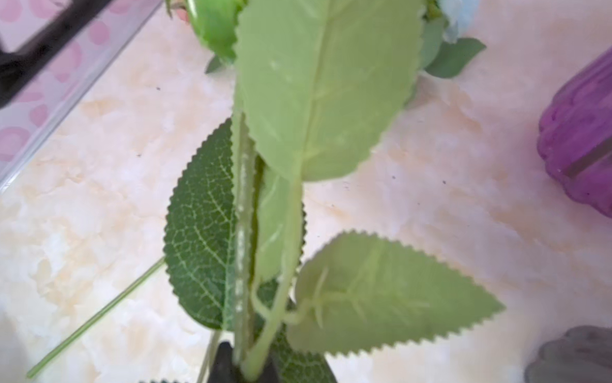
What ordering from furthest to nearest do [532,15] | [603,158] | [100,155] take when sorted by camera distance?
[100,155], [532,15], [603,158]

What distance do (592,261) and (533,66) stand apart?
153 millimetres

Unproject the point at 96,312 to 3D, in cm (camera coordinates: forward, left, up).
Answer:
(31.6, 20.5, -11.1)

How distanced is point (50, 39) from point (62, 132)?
1.126ft

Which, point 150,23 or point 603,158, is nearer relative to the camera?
point 603,158

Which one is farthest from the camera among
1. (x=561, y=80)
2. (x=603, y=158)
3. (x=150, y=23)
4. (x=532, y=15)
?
(x=150, y=23)

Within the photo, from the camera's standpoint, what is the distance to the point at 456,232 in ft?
0.987

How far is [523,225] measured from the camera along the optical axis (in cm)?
29.7

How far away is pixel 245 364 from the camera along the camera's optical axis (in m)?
0.075

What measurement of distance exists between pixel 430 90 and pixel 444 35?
4.6 cm

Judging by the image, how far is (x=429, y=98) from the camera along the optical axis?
0.338 m

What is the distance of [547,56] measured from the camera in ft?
1.101

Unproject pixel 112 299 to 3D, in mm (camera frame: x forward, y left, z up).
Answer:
(319, 190, -100)

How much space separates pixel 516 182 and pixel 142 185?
340mm

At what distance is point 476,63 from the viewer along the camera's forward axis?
1.123 ft

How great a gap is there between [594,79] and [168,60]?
0.390 m

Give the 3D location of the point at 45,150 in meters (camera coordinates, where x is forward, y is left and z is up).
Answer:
(0.387, 0.333, 0.047)

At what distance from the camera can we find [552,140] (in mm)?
290

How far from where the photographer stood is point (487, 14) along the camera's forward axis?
0.356m

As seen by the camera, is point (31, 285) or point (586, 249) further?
point (31, 285)

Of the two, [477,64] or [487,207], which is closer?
[487,207]

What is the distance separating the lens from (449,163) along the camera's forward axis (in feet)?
1.043

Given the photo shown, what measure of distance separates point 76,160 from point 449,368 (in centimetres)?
41.4
